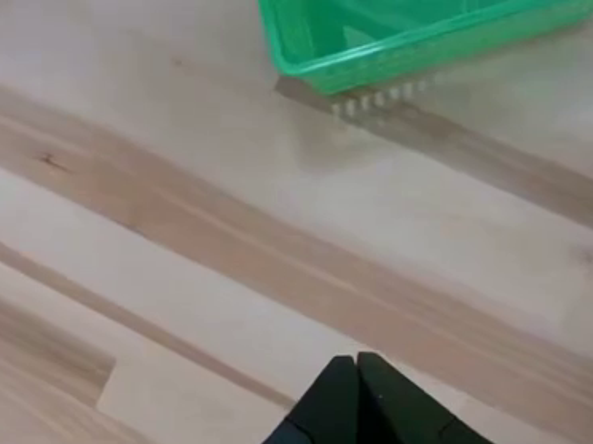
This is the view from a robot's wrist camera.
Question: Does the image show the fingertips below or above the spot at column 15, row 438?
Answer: Above.

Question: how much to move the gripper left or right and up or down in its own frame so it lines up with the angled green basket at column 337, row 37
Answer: 0.5 cm to the right, 8.2 cm up.

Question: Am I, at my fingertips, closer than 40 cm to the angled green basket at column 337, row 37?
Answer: Yes.

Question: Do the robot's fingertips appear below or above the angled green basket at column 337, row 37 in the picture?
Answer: Below.

